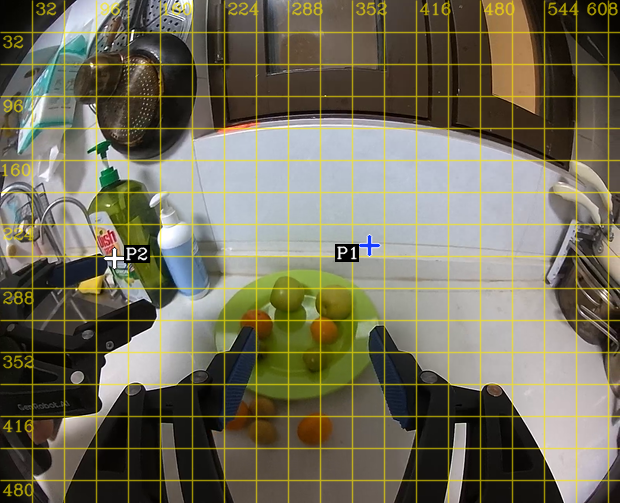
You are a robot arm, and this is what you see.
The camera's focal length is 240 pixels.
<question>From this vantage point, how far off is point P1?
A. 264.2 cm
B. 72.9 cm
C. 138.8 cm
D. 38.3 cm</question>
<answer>D. 38.3 cm</answer>
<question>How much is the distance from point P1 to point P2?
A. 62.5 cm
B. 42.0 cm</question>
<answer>B. 42.0 cm</answer>
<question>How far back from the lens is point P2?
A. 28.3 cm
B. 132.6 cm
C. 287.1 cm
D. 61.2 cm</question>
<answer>A. 28.3 cm</answer>
